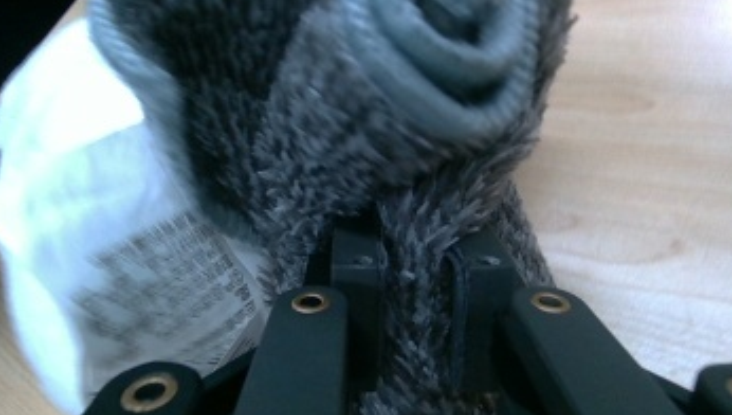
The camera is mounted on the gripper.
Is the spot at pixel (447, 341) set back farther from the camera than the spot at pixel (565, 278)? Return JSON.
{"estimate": false}
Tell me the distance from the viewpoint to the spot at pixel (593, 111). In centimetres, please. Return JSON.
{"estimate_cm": 19}
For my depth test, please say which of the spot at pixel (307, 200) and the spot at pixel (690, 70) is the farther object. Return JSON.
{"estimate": "spot at pixel (690, 70)"}
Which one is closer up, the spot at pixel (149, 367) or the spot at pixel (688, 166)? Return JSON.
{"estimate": "spot at pixel (149, 367)"}
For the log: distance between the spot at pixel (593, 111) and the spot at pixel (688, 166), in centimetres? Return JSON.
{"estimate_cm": 4}
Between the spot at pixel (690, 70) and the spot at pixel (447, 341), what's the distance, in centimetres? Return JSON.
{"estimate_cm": 17}
